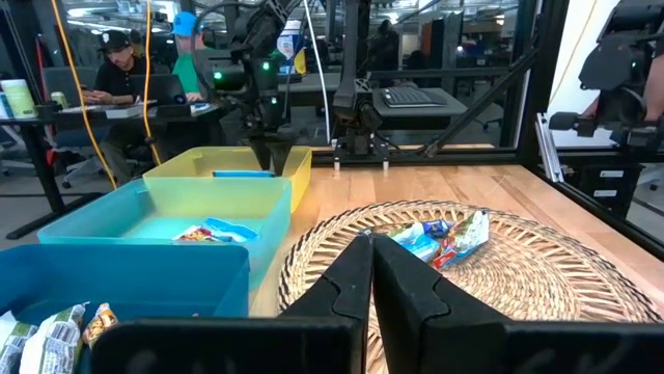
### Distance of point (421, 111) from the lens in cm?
About 105.7 cm.

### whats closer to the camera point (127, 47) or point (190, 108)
Point (190, 108).

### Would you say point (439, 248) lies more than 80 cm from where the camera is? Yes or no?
No.

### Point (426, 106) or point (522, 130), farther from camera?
Point (426, 106).

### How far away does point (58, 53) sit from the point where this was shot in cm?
About 251.8 cm.

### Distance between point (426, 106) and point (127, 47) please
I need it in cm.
About 240.7 cm.

